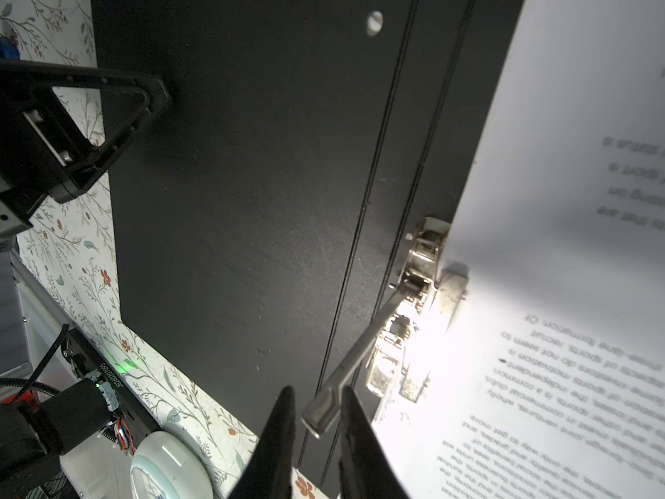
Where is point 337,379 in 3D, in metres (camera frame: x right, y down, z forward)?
(0.001, 0.044, 0.103)

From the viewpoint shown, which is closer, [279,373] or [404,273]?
[404,273]

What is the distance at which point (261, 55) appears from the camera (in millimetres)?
141

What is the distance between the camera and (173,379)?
0.278 metres

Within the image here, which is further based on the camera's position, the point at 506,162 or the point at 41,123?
the point at 41,123

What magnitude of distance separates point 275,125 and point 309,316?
105mm

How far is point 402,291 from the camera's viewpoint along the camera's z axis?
0.129 metres

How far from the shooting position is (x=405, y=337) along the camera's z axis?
0.142 metres

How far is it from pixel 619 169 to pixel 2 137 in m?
0.253

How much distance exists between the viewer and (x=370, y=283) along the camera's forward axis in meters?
0.146

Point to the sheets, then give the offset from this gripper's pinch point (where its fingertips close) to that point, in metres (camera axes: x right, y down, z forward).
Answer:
(581, 216), offset (0.091, -0.059, 0.005)

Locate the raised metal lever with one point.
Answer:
(348,371)

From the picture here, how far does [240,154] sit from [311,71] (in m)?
0.061

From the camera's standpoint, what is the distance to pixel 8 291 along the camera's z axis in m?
0.470

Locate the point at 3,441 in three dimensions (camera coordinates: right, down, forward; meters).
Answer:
(-0.315, 0.173, 0.255)

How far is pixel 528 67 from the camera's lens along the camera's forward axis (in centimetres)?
9.6

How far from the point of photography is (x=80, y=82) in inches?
5.61

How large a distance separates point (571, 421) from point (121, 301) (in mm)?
357
